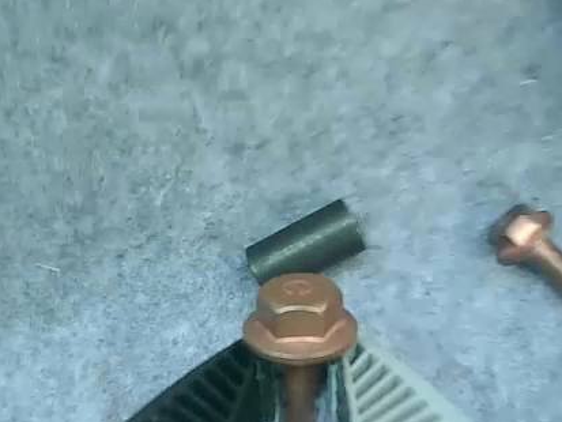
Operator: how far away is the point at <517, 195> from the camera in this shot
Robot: 8 in.
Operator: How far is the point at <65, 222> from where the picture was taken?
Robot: 8 in.
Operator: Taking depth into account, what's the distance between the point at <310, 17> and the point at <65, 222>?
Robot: 4 in.
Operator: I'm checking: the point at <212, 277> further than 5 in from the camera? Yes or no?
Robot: Yes.
